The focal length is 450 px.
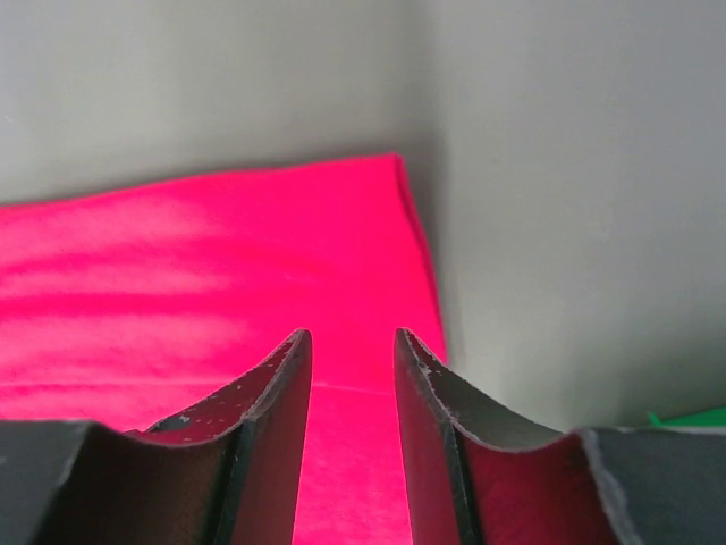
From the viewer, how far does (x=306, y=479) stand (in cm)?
23.3

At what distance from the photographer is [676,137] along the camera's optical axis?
157 millimetres

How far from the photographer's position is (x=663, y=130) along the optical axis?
0.158 meters

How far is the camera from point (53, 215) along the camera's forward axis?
21.9 centimetres

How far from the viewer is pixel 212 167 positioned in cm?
19.8

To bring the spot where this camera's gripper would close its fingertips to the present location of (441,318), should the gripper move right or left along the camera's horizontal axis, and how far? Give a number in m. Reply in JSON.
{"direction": "right", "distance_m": 0.038}

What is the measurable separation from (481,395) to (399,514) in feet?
0.554

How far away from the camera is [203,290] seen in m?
0.216

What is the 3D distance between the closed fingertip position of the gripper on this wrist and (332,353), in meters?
0.065

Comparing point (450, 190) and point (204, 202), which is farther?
point (204, 202)

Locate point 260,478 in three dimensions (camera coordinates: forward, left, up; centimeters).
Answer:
(7.2, 1.7, -3.3)

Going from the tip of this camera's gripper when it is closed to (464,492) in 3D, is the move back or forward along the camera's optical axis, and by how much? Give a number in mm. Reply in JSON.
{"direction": "back", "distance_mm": 94}

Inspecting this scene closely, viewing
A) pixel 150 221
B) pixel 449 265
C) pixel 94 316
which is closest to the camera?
pixel 449 265

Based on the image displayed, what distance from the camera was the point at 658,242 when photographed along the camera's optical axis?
0.168 m

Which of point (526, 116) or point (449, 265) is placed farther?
point (449, 265)

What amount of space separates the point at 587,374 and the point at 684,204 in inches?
3.02

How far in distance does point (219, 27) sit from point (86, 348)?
0.179m

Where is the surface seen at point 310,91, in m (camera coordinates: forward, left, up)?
(0.180, 0.021, 0.075)

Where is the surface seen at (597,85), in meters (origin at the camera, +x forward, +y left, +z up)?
(0.158, -0.084, 0.068)

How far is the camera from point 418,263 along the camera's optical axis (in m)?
0.191

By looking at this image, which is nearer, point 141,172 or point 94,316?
point 141,172

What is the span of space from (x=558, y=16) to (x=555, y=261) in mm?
89

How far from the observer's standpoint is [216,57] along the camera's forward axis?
0.184 metres

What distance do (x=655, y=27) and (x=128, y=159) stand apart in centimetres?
21.9

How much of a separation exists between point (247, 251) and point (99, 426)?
175mm

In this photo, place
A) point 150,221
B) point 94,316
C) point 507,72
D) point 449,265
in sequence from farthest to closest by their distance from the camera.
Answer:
point 94,316, point 150,221, point 449,265, point 507,72

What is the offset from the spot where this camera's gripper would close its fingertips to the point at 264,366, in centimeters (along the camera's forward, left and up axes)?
(-4.3, 2.0, -0.1)
